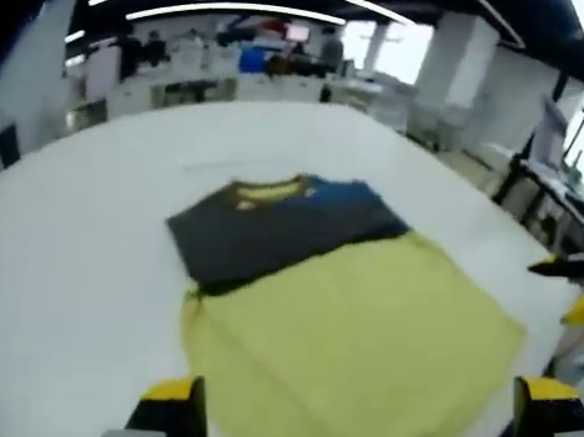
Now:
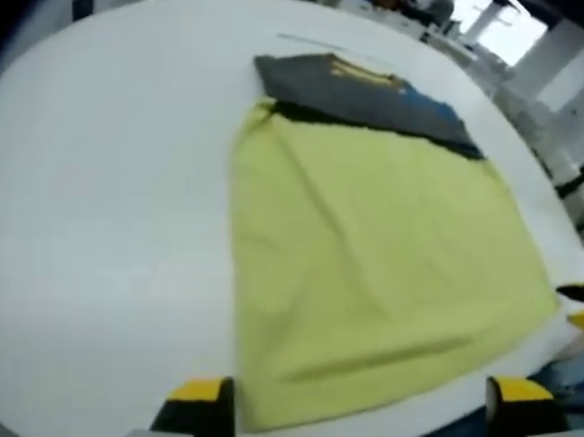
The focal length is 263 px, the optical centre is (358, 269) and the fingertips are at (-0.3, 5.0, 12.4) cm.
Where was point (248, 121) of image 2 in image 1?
[185, 316]
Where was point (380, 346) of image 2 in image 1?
out of view
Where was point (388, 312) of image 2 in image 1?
out of view
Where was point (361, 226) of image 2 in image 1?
[313, 381]
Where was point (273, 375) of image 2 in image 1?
out of view
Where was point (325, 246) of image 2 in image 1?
[291, 412]
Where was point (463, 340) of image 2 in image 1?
[433, 432]
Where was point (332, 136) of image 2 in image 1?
[260, 292]
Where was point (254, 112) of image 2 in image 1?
[187, 303]
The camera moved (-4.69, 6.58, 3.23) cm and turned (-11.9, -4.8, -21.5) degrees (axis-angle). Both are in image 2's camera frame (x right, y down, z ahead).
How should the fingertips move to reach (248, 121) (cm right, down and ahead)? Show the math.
Match in image 1: (185, 316)
Lens distortion: too large to triangulate
Depth ≈ 18.2 cm
Right of the camera ≈ -9.2 cm
Down from the camera ≈ -12.5 cm
From the fingertips = (right, down, depth) - fingertips = (-9.2, -12.5, 18.2) - (-0.3, 5.0, 12.4) = (-8.9, -17.5, 5.8) cm
Between the fingers? no
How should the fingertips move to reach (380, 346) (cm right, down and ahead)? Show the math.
Match in image 1: out of view, so can't triangulate
Depth ≈ 15.9 cm
Right of the camera ≈ 1.4 cm
Down from the camera ≈ 4.8 cm
From the fingertips = (right, down, depth) - fingertips = (1.4, 4.8, 15.9) - (-0.3, 5.0, 12.4) = (1.7, -0.2, 3.5) cm
Between the fingers? no
